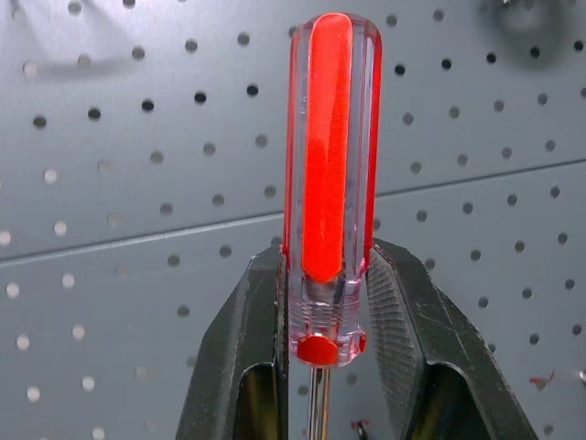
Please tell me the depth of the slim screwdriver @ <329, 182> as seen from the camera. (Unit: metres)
0.087 m

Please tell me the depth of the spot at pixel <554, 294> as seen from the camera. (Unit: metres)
0.205 m

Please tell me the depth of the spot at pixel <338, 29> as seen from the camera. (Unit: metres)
0.083 m

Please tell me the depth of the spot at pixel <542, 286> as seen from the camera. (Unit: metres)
0.204 m

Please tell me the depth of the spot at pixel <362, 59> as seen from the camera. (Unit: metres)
0.085 m

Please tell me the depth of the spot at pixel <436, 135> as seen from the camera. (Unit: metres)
0.197 m

